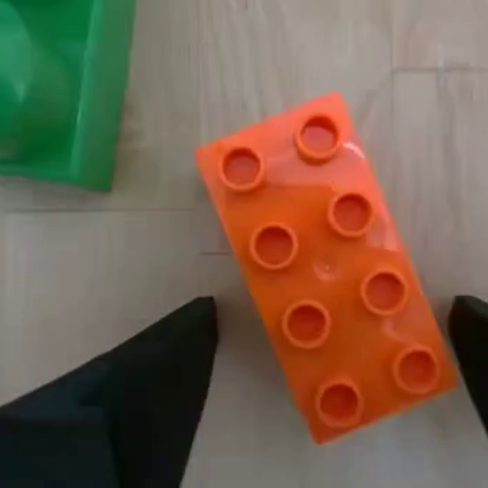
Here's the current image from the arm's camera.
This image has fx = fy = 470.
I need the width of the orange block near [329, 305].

Approx. 0.029 metres

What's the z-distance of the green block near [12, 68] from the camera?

Approx. 0.076 metres

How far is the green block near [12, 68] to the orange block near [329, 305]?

Approx. 0.067 metres

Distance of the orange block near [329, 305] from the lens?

Approx. 0.084 metres

